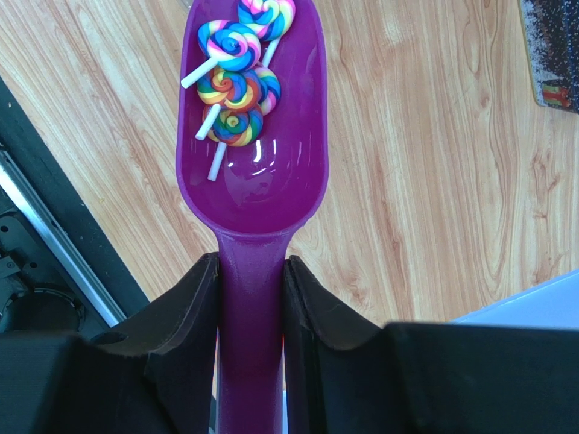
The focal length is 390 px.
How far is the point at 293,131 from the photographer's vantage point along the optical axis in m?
0.133

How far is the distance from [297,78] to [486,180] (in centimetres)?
35.0

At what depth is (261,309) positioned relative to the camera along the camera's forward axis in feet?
0.404

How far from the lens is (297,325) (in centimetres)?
8.4

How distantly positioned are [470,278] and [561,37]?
263mm

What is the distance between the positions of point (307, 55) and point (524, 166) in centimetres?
37.6

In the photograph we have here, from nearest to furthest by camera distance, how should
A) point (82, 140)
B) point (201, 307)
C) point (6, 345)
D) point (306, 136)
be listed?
point (6, 345), point (201, 307), point (306, 136), point (82, 140)

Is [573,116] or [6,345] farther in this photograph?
[573,116]

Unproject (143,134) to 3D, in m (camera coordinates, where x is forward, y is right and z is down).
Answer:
(0.308, -0.120, -0.068)

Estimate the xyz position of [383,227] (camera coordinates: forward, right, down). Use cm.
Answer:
(41.3, 9.5, 1.1)

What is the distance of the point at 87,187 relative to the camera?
31.4 cm

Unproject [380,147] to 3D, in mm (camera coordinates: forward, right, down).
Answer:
(371, 84, -65)

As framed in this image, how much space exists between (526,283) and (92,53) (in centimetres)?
53.6

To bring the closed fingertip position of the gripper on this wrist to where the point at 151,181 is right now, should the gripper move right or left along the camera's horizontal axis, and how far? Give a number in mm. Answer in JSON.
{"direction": "left", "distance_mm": 103}

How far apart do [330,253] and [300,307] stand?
1.057 ft

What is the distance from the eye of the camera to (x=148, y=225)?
0.344m

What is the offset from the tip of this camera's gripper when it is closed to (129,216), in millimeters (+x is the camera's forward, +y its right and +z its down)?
(187, -126, -17)

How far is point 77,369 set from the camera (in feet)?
0.113

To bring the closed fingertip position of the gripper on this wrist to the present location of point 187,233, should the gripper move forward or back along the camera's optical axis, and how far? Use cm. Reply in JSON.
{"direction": "forward", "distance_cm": 21.0}

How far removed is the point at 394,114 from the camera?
35.9 centimetres

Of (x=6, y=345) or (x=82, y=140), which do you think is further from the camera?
(x=82, y=140)

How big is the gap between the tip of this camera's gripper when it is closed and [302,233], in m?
0.244

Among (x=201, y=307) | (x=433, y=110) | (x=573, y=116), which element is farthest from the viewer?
(x=573, y=116)

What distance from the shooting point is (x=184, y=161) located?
4.80 inches

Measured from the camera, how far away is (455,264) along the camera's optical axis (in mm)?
463

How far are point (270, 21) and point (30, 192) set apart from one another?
29.0 cm

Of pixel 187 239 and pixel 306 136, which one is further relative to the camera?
pixel 187 239
